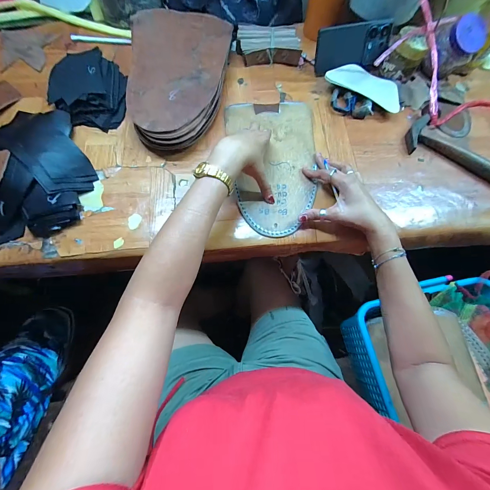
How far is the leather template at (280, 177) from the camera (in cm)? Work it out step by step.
Opposite edges: (268, 107), (280, 238)
Physical size across the view ≈ 24.5 cm
Size in pixels = √((280 - 268)² + (238 - 107)²) = 132 px
Focal length ≈ 250 px
Distance = focal length × physical size / size in pixels = 250 × 24.5 / 132 = 46.4 cm
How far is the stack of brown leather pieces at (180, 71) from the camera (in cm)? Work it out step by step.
Opposite edges: (174, 10), (174, 152)
Physical size across the view ≈ 27.8 cm
Size in pixels = 152 - 10 = 142 px
Distance = focal length × physical size / size in pixels = 250 × 27.8 / 142 = 48.9 cm
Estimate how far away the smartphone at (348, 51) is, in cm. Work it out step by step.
Opposite edges: (315, 52), (389, 41)
Physical size across the view ≈ 15.9 cm
Size in pixels = √((389 - 315)² + (52 - 41)²) = 75 px
Distance = focal length × physical size / size in pixels = 250 × 15.9 / 75 = 53.0 cm
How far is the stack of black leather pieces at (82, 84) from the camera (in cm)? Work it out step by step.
Opposite edges: (96, 47), (96, 128)
Physical size across the view ≈ 15.7 cm
Size in pixels = 128 - 47 = 81 px
Distance = focal length × physical size / size in pixels = 250 × 15.7 / 81 = 48.5 cm
